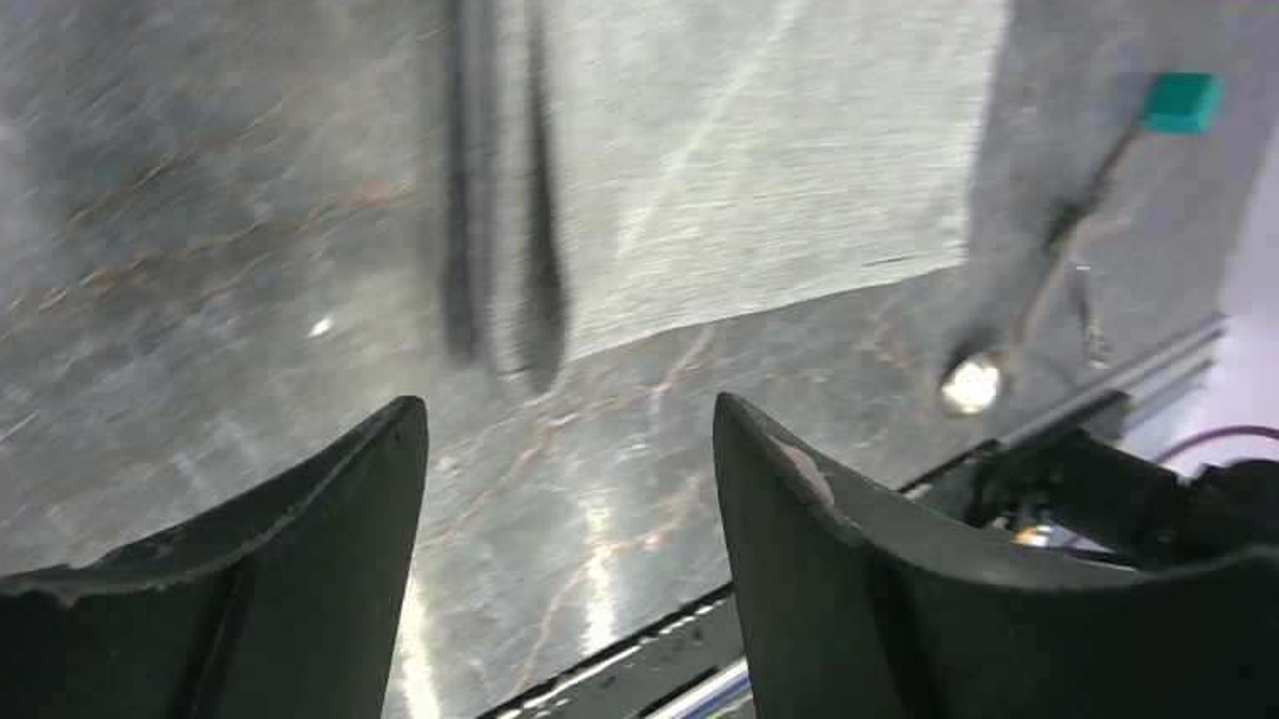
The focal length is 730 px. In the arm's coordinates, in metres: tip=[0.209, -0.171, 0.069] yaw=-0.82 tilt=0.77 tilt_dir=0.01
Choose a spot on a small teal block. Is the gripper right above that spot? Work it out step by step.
Small teal block: pixel (1187, 95)
Where the gripper would land: (439, 318)
Offset right in the picture ~ 0.441 m
Offset up in the picture ~ 0.046 m
Picture right, in the arm's axes = (cos(yaw), sin(yaw)) = (cos(-0.82), sin(-0.82)) = (0.682, -0.731)
Picture up, in the arm's axes = (-sin(yaw), cos(yaw)) = (0.731, 0.682)
Move = offset right * picture right + offset up * picture up = 0.441 * (0.682, -0.731) + 0.046 * (0.731, 0.682) = (0.334, -0.291) m
Goal = tip + move = (0.209, -0.171) + (0.334, -0.291) = (0.543, -0.462) m
Distance to move = sqrt(0.334**2 + (-0.291)**2) = 0.443 m
Lined up (within 0.02 m)? 0.443 >= 0.02, so no
